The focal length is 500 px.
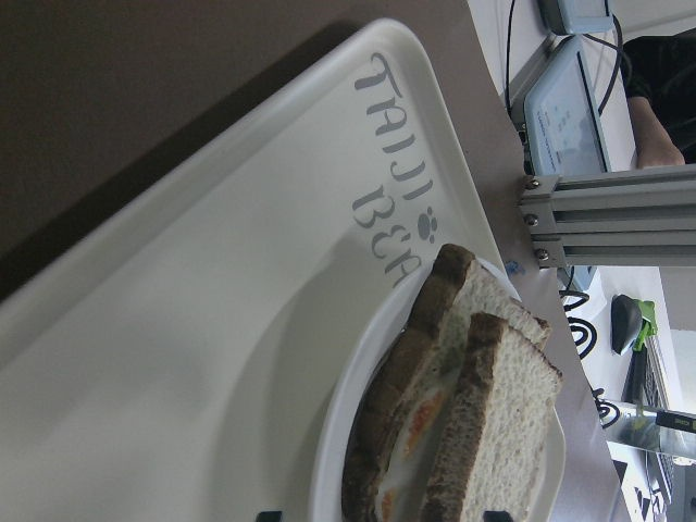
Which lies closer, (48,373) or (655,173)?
(48,373)

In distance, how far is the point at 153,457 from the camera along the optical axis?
17.0 cm

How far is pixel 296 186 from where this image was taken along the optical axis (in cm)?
21.4

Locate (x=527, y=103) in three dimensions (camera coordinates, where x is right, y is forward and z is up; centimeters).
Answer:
(20.3, 57.0, 18.0)

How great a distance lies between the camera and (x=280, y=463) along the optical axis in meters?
0.210

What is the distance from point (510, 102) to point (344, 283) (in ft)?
1.450

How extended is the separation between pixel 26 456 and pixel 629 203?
1.113 feet

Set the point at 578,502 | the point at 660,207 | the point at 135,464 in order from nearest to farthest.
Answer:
the point at 135,464 < the point at 660,207 < the point at 578,502

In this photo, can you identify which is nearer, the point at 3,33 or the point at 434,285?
the point at 3,33

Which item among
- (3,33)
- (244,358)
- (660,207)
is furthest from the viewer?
(660,207)

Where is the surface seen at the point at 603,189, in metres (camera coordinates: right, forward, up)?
(0.168, 0.332, 0.048)

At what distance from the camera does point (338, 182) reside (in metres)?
0.233

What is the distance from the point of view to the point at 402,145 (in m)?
0.267

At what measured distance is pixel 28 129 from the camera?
142 millimetres

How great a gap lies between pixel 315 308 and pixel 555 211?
21.9cm

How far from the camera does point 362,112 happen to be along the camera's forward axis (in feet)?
0.798

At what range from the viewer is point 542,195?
1.171 feet

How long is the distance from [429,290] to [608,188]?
0.181m

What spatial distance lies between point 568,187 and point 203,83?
274 millimetres

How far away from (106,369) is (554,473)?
383 millimetres

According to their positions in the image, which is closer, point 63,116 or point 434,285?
point 63,116

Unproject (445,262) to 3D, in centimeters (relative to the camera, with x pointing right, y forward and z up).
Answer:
(4.4, 22.9, 0.0)

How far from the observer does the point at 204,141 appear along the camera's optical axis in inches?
7.22
